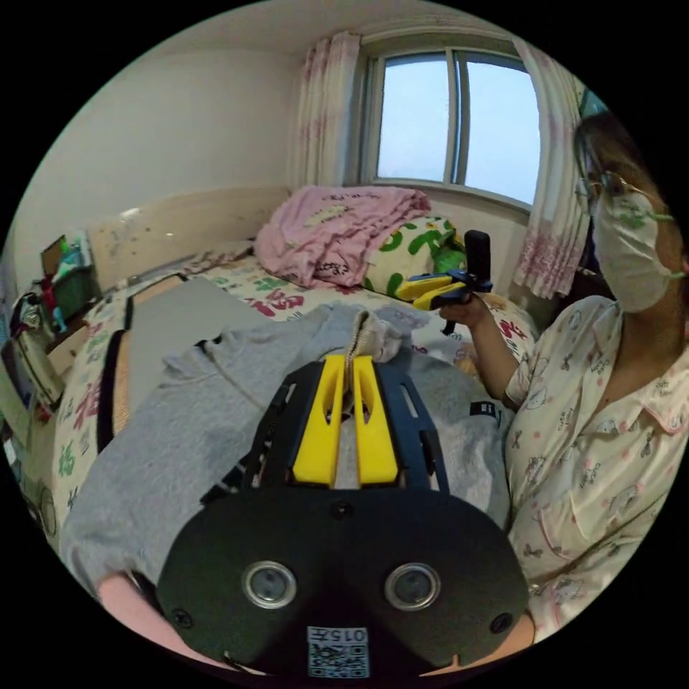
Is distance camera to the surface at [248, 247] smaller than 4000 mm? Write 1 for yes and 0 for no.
1
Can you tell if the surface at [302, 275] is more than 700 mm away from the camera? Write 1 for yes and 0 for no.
1
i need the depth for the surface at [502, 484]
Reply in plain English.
Depth: 322 mm.
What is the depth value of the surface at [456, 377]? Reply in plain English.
Roughly 610 mm from the viewpoint.
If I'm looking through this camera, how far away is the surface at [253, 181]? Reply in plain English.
Estimated at 2036 mm.
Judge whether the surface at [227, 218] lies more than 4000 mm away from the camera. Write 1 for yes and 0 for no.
0
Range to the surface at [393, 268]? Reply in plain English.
Approximately 1069 mm.
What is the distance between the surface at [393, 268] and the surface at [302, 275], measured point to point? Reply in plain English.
About 534 mm, straight-line.
